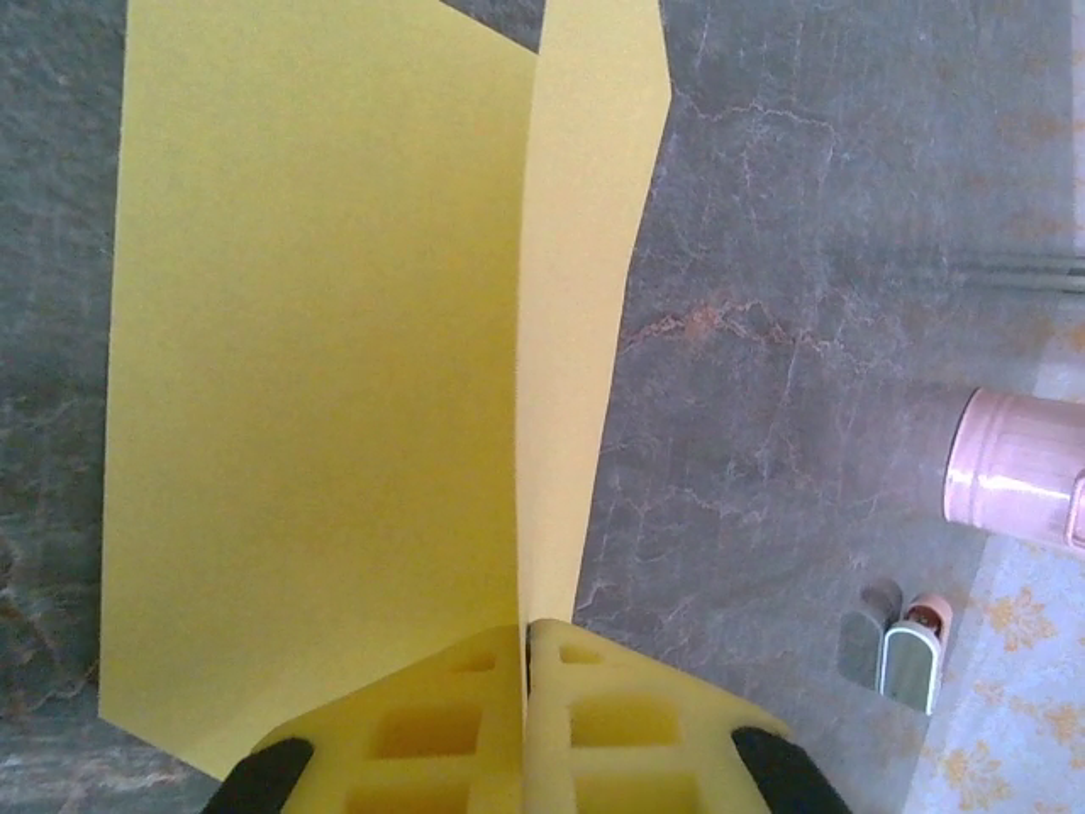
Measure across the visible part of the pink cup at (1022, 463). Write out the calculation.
True size ≈ 8.5 cm
Opposite edges: (1012, 535), (1032, 397)
Size in the image = sqrt((1032 - 1012)^2 + (535 - 397)^2) = 139 px
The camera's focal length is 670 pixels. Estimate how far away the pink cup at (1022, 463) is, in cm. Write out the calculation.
Distance from the camera = focal length * true size / size in the image = 670 * 8.5 / 139 = 41.0 cm
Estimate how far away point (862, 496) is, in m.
0.30
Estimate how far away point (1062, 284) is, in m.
0.60
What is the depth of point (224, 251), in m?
0.09
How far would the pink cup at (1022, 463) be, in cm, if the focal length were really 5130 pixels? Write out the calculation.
Distance from the camera = focal length * true size / size in the image = 5130 * 8.5 / 139 = 313.7 cm
